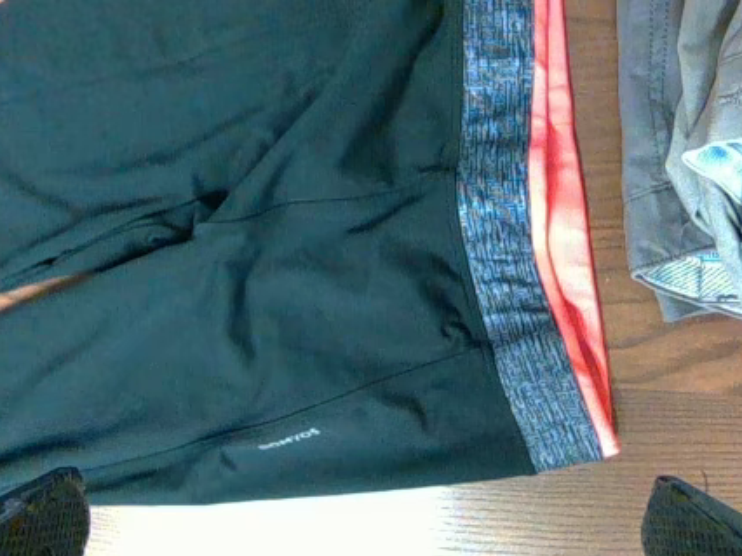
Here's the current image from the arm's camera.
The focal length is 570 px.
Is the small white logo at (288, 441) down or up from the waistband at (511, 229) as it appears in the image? down
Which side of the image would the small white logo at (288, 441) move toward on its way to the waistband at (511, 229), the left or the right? right
